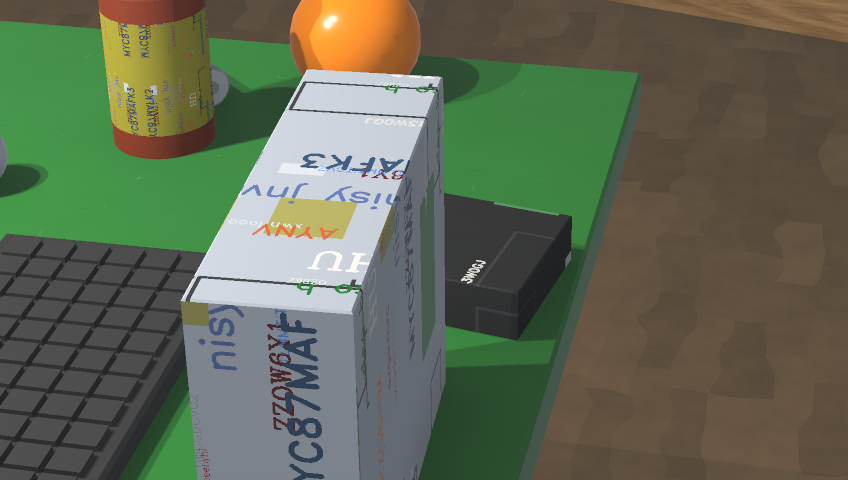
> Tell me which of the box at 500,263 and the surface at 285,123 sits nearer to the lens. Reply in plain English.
It's the surface at 285,123.
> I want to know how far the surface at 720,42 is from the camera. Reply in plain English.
The surface at 720,42 sits about 3345 millimetres away.
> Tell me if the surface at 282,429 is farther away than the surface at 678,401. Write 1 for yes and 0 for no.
0
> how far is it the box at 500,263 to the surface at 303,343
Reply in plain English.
I'd say 288 millimetres.
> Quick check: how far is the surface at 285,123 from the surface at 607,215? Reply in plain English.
Straight line: 350 millimetres.
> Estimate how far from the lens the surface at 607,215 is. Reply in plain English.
It's about 1028 millimetres away.
